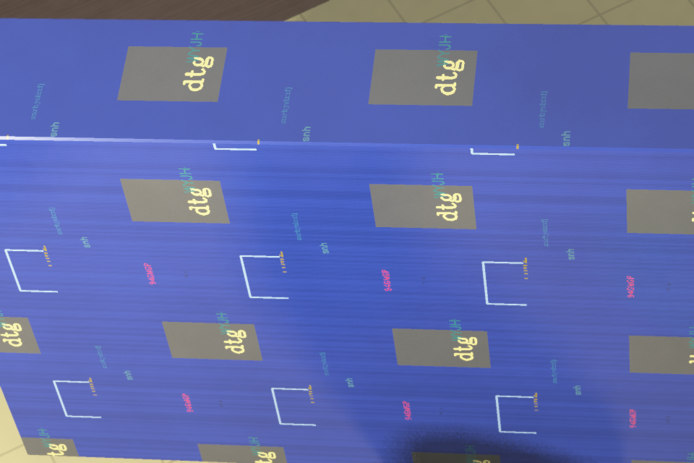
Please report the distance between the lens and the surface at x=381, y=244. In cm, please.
around 85.1 cm

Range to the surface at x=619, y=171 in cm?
around 80.3 cm

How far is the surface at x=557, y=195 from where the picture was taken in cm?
around 81.7 cm

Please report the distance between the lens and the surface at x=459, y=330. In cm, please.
around 89.0 cm

